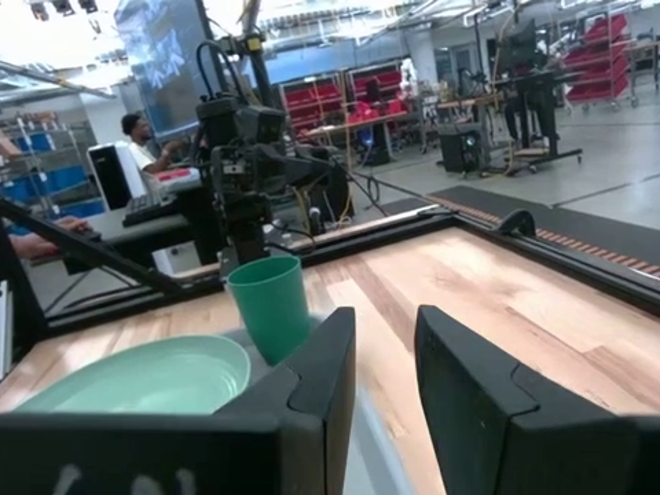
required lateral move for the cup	Left.
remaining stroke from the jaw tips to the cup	0.313 m.
